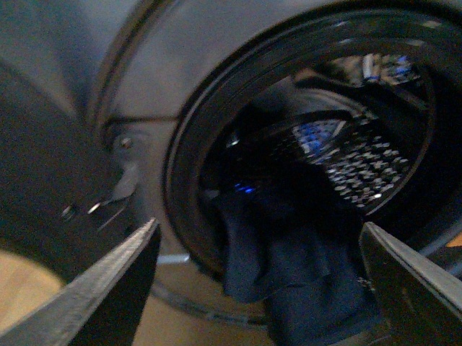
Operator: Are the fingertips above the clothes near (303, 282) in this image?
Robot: yes
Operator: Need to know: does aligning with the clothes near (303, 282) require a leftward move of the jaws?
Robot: no
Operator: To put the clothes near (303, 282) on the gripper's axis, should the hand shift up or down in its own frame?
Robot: down
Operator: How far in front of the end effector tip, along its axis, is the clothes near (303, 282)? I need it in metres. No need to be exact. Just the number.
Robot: 0.18
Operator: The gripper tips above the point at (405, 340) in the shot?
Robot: yes
